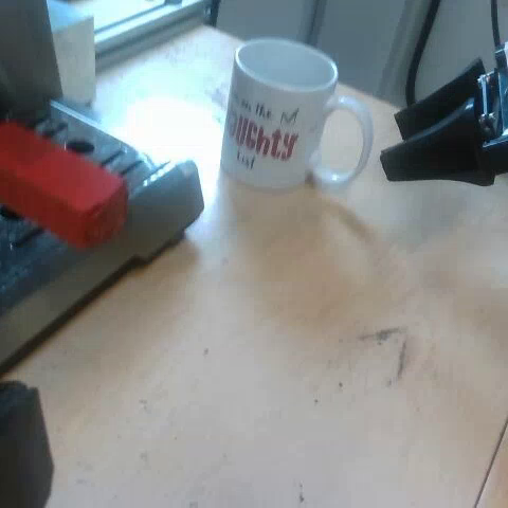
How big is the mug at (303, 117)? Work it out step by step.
Real span: about 11.4 cm
Edge pixels: (227, 107), (372, 127)
Span in the image = sqrt((372 - 227)^2 + (127 - 107)^2) = 146 px
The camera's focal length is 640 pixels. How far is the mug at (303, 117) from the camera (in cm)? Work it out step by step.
Distance from the camera = focal length * real span / span in the image = 640 * 11.4 / 146 = 50.0 cm
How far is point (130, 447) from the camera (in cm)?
33.8
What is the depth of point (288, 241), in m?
0.483
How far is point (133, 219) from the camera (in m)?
0.401
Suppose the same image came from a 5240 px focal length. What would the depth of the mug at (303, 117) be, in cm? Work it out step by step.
Distance from the camera = focal length * real span / span in the image = 5240 * 11.4 / 146 = 409.2 cm
